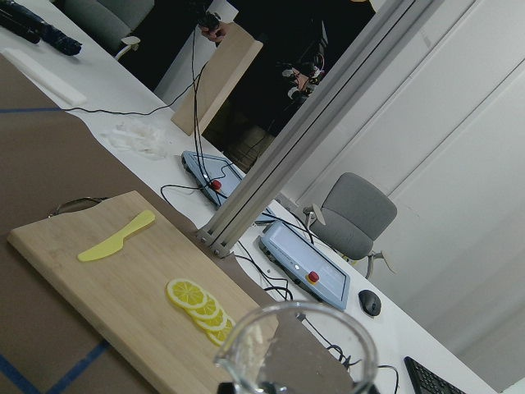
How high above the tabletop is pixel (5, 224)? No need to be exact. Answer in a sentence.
Its height is 0 mm.
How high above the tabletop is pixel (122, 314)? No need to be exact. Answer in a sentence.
It's 24 mm up.
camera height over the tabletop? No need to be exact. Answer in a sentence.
It's 359 mm up.
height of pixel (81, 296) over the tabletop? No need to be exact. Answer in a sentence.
Its height is 20 mm.
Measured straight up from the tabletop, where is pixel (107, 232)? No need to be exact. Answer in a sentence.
It's 26 mm up.
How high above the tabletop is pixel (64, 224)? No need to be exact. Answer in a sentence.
It's 21 mm up.
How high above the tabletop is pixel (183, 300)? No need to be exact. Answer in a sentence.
It's 40 mm up.
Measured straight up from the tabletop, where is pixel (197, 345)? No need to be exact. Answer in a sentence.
Its height is 32 mm.
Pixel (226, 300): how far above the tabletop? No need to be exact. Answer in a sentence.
It's 41 mm up.
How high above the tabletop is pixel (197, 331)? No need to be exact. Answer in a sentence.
It's 33 mm up.
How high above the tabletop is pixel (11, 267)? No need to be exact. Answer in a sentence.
Its height is 0 mm.
